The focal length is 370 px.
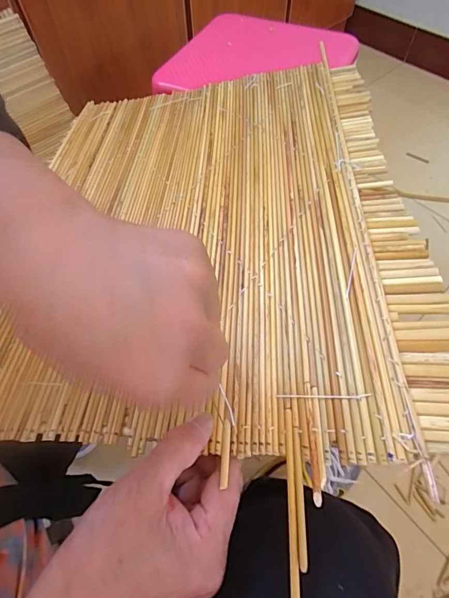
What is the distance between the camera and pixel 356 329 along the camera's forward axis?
0.266 metres

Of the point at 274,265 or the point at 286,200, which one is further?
the point at 286,200

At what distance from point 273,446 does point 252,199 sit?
21.1 cm

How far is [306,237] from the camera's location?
0.315 m

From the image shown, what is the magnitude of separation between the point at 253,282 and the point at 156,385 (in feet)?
0.540

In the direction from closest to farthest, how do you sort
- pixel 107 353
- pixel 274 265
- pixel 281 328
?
1. pixel 107 353
2. pixel 281 328
3. pixel 274 265

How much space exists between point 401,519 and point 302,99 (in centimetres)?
65.4

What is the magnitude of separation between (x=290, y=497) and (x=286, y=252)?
0.552 feet

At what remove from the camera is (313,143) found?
14.54 inches

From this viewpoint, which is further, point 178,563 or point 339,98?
point 339,98

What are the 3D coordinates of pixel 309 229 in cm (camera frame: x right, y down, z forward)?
(7.3, -6.5, 31.9)

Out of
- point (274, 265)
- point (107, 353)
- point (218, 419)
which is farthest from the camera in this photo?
point (274, 265)

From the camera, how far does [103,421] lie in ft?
0.901

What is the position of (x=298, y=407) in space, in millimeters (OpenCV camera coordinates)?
(46, 62, 252)

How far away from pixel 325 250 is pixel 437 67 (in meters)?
1.290

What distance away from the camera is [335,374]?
25.6 cm

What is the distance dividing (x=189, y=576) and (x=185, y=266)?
15.9 cm

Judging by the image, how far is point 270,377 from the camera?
264 millimetres

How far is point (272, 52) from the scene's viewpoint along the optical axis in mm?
547

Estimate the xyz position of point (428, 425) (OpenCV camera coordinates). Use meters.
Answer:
(0.118, 0.068, 0.238)

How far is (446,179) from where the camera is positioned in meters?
0.970

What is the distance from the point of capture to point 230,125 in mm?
415

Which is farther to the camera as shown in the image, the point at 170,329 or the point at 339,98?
the point at 339,98
